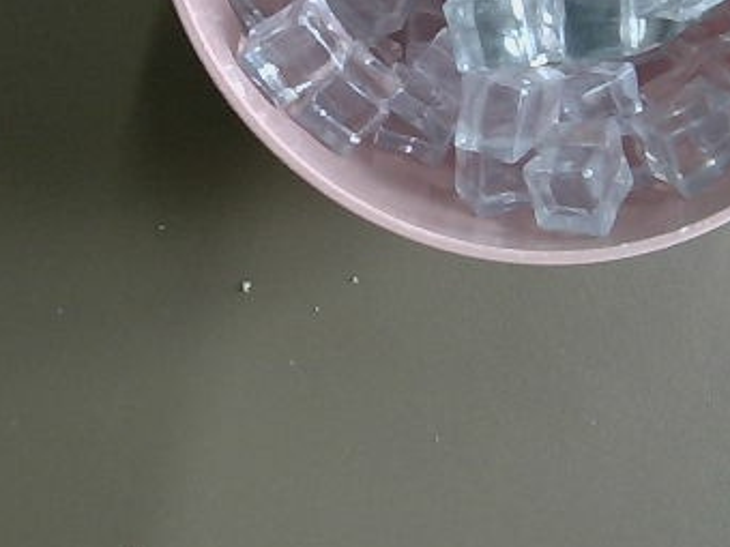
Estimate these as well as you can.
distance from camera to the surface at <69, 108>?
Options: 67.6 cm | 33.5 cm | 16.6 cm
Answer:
33.5 cm
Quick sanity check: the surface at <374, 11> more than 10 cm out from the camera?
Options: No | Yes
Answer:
Yes
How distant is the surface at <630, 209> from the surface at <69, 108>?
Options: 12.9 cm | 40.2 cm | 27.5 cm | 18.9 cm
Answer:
18.9 cm
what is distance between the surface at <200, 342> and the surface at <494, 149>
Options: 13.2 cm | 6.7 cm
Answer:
13.2 cm
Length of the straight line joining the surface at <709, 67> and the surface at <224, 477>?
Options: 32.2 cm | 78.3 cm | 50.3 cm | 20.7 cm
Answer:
20.7 cm
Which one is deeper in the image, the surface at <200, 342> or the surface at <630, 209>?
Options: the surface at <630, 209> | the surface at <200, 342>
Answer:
the surface at <200, 342>
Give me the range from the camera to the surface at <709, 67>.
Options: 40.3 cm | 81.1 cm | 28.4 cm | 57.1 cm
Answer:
28.4 cm
